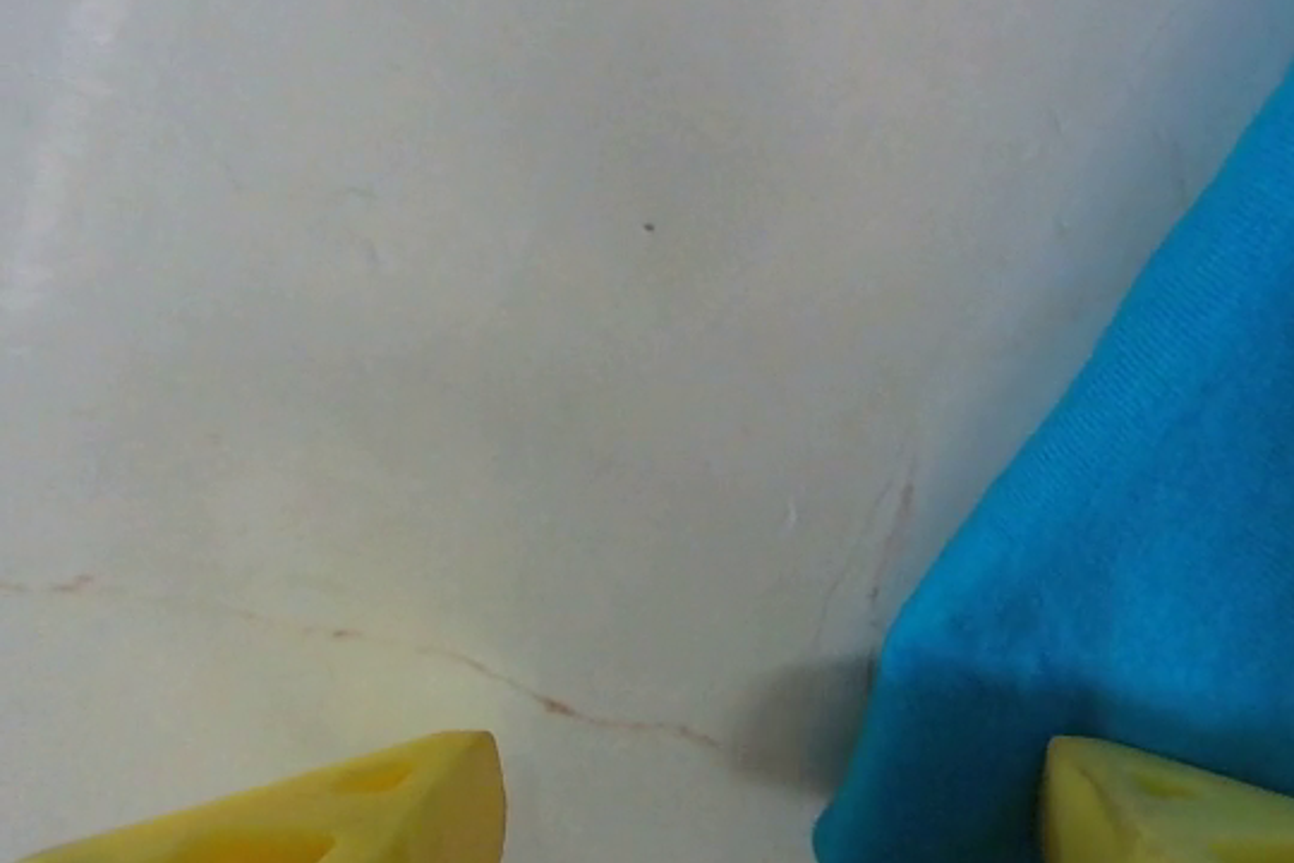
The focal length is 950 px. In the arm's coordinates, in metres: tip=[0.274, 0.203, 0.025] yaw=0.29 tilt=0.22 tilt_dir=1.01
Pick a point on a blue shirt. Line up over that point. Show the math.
Blue shirt: at (1271, 490)
Going straight down, the gripper lands at: (761, 721)
Gap right in the image: about 0.049 m
Gap up in the image: about 0.028 m
Image right, in the arm's axes = (cos(yaw), sin(yaw)) = (cos(0.29), sin(0.29)) = (0.958, 0.286)
Image up, in the arm's axes = (-sin(yaw), cos(yaw)) = (-0.286, 0.958)
Move = gap right * image right + gap up * image up = 0.049 * (0.958, 0.286) + 0.028 * (-0.286, 0.958) = (0.039, 0.041) m
Goal = tip + move = (0.274, 0.203) + (0.039, 0.041) = (0.313, 0.244) m
Distance to move = sqrt(0.039^2 + 0.041^2) = 0.057 m
Already lined up (within 0.02 m)? 0.057 >= 0.02, so no
